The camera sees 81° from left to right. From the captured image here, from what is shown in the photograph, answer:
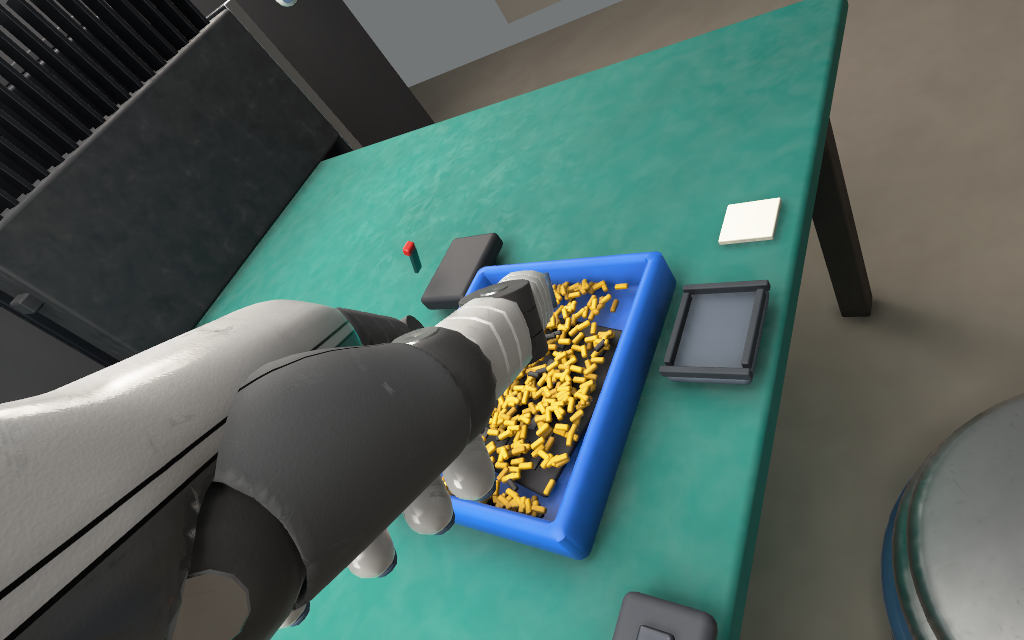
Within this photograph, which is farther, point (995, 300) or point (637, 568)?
point (995, 300)

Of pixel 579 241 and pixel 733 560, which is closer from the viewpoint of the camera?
pixel 733 560

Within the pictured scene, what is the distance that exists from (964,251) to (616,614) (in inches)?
50.78

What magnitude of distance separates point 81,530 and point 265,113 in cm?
186.8

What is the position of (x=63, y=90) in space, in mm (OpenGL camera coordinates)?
(-1029, 527, -1367)

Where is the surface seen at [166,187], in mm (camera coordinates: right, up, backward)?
(-871, 334, -1501)

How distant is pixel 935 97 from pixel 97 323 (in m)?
2.24

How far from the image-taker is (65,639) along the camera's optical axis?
6.6 centimetres

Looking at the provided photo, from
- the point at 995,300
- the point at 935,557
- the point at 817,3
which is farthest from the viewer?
the point at 995,300

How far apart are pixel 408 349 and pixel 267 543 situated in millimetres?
54

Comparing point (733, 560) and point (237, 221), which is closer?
point (733, 560)

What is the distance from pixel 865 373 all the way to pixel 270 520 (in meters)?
1.44

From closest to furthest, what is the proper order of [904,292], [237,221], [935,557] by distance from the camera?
[935,557] < [904,292] < [237,221]

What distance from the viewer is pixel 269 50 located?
172.3 centimetres

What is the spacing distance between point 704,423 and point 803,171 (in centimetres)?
36.5

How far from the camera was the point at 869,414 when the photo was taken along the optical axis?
123.3 centimetres

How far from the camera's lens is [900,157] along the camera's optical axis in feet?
5.22

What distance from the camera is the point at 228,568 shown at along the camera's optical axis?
8.7 centimetres

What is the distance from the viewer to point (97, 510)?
76mm

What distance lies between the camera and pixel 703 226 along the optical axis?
782 mm

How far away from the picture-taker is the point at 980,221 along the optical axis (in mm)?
1360

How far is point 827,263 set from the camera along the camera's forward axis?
1.27 metres

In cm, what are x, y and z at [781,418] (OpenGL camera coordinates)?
(60.1, -22.0, -132.7)
